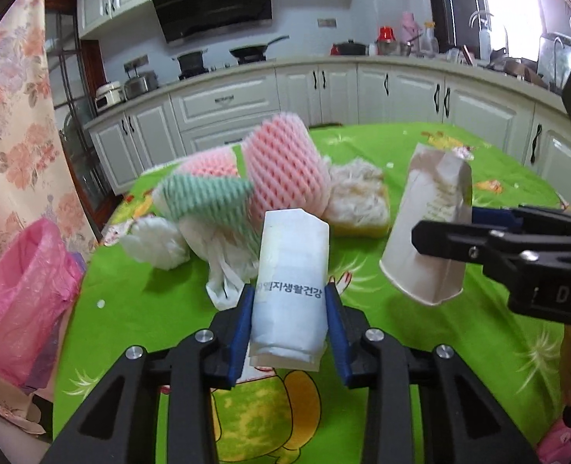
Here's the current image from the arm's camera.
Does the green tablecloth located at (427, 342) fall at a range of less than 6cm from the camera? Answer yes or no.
no

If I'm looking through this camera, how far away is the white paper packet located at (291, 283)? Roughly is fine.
~11cm

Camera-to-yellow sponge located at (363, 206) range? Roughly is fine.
~21cm

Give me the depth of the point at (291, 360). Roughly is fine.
~9cm

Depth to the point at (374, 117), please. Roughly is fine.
~138cm

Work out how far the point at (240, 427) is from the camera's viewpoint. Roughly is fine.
~11cm

